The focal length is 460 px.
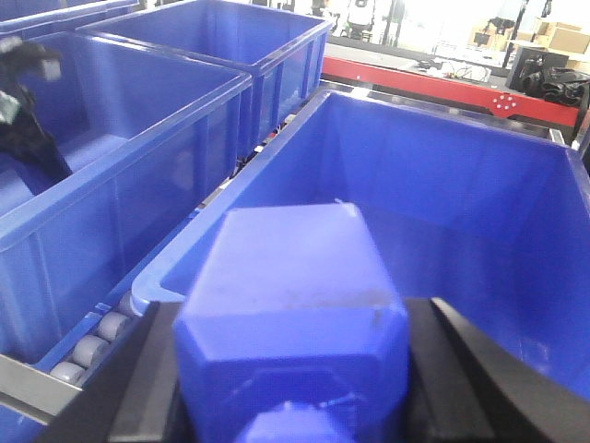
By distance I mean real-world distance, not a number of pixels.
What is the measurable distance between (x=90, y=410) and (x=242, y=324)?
0.03 metres

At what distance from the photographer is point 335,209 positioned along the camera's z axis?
0.12m

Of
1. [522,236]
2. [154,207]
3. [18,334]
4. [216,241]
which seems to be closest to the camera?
[216,241]

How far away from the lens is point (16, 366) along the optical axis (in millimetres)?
414

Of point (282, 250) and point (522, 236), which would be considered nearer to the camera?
point (282, 250)

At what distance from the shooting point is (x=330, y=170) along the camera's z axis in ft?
2.35

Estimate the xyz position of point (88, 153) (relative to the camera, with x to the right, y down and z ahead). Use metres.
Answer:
(-0.348, -0.087, 0.770)

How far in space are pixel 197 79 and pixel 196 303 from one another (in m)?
0.70

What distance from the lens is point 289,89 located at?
89.7cm

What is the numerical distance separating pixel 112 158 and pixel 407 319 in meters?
0.41

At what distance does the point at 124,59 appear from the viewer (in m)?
0.76

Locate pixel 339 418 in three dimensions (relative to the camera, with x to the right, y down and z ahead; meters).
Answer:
(0.007, 0.033, 0.072)

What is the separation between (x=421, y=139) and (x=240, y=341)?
620mm

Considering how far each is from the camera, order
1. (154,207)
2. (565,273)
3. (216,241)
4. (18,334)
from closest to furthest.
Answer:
(216,241), (18,334), (565,273), (154,207)

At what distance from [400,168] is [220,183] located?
274 mm

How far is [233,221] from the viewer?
4.49 inches

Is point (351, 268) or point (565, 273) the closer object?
point (351, 268)

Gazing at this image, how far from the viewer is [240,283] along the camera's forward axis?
8.5cm

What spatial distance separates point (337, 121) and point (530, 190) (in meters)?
0.28

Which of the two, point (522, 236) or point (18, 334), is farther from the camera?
point (522, 236)

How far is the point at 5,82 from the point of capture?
17.73 inches

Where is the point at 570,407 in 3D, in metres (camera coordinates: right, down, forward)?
(0.040, 0.029, 0.067)

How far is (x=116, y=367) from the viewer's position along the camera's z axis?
0.08 m
